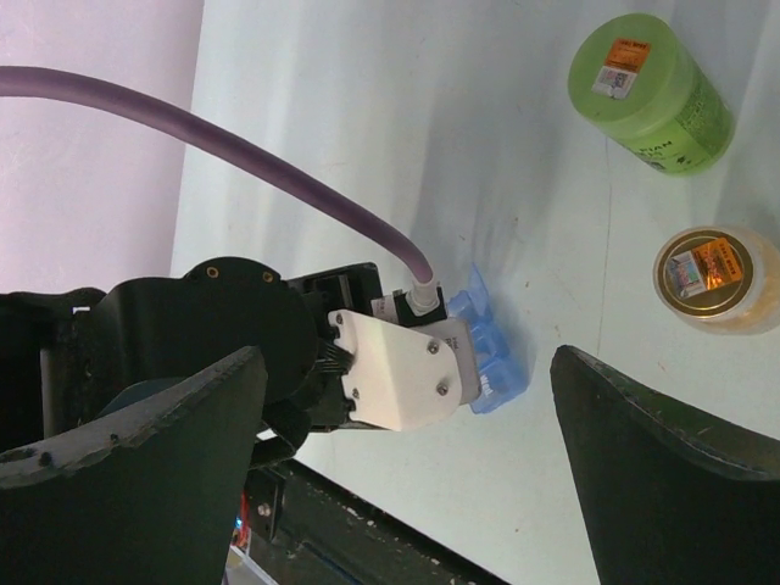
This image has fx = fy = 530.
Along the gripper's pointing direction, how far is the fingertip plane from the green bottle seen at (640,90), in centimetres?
roughly 13.1 centimetres
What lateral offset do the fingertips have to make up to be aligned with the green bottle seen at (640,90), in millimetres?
100 millimetres right
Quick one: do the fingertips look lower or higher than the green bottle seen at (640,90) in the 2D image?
lower
